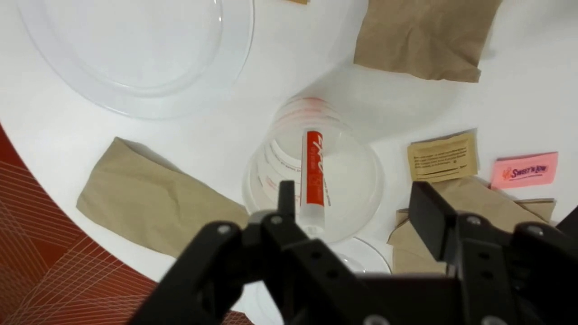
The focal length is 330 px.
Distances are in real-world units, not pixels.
How far would I have to move to get from the point at (20, 261) to the point at (555, 216) in a straight line? Roughly is fine. Answer: about 94 centimetres
Give the pixel coordinates of the red marker. Answer: (311, 171)
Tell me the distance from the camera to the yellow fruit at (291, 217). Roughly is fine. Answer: I don't see a yellow fruit.
the point at (90, 77) or the point at (426, 197) nearer to camera Answer: the point at (426, 197)
